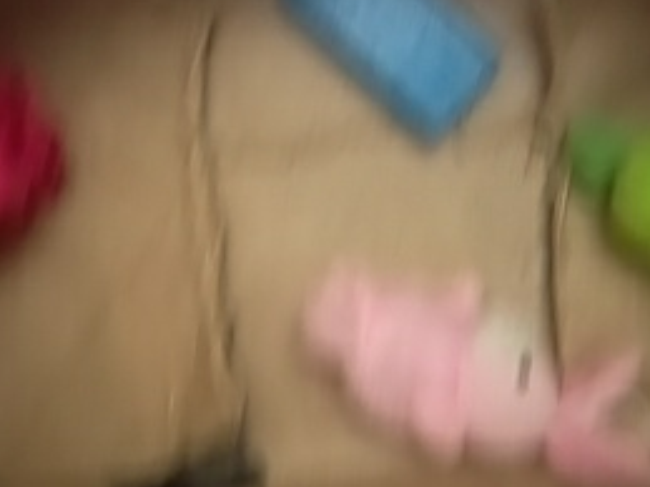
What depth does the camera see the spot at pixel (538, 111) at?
About 24.0cm.

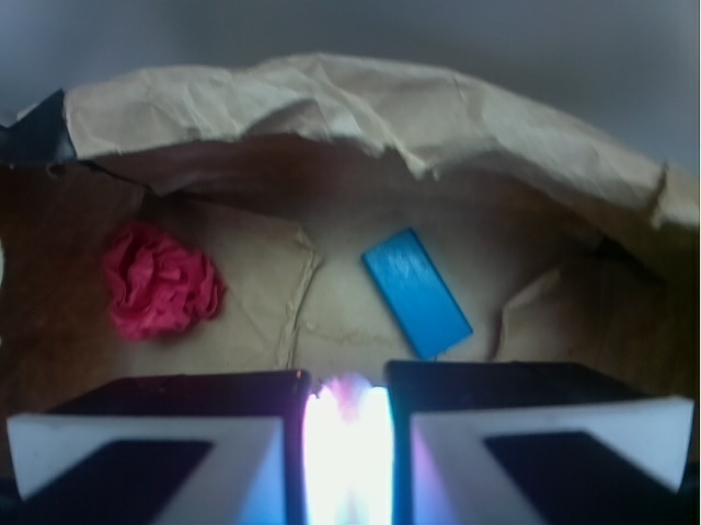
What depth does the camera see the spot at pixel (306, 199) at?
About 19.3cm.

